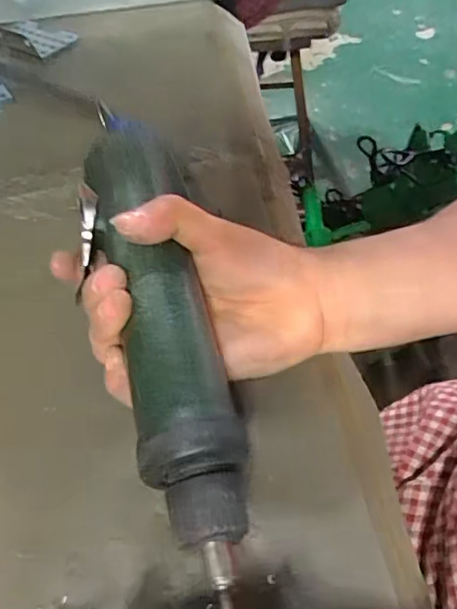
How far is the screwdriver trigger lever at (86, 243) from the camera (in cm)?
26.5
